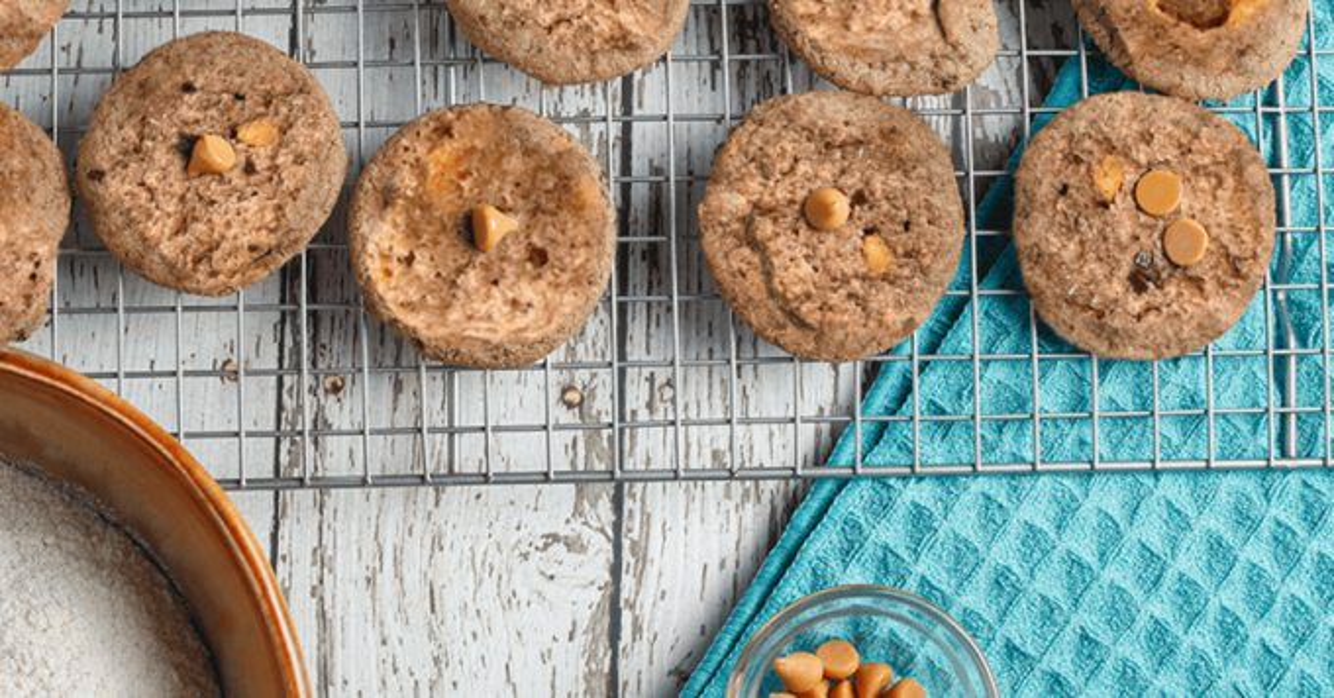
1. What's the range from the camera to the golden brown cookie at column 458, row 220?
~10.7 inches
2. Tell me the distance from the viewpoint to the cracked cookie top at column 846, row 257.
~10.8 inches
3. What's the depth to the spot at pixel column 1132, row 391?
~11.4 inches
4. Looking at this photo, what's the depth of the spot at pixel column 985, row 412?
~11.4 inches
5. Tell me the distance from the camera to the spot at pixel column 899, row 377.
~11.4 inches
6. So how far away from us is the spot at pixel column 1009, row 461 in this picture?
~11.3 inches
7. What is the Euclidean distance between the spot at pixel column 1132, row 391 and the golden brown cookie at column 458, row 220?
~6.3 inches
